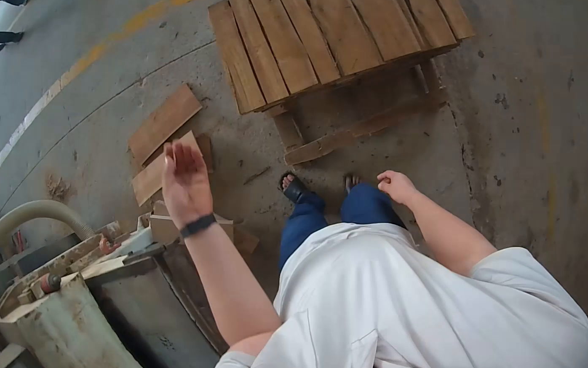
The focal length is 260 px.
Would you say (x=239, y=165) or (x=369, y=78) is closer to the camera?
(x=369, y=78)

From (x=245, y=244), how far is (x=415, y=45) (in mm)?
1325

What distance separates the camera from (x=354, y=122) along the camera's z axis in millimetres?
1328

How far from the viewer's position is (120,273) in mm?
639

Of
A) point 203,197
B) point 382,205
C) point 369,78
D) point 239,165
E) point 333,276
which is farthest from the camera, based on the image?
point 239,165

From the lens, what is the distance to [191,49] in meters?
1.288

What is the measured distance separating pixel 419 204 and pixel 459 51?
4.969 feet

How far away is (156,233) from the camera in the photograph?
4.023 ft

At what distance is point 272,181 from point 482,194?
1463 millimetres

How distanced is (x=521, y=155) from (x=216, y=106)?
7.277 ft

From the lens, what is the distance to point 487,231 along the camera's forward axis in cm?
156.3

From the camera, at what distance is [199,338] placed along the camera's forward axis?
66.6cm

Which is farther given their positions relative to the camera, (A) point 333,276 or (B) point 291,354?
(A) point 333,276

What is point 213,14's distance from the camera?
0.890m

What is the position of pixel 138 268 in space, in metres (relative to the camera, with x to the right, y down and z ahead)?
(-0.458, 0.244, 0.627)

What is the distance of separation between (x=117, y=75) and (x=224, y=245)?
1630 mm

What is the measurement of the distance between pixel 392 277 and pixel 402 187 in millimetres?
353

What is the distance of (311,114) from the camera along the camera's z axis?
1.349m

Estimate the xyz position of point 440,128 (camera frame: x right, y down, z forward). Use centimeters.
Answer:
(87.8, -33.5, 136.2)

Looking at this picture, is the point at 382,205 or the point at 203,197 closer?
the point at 203,197

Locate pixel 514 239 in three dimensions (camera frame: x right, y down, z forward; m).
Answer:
(1.880, 0.505, 1.605)

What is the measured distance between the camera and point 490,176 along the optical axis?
58.01 inches

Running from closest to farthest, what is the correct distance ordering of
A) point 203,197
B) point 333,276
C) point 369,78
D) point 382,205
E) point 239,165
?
point 333,276 < point 203,197 < point 382,205 < point 369,78 < point 239,165
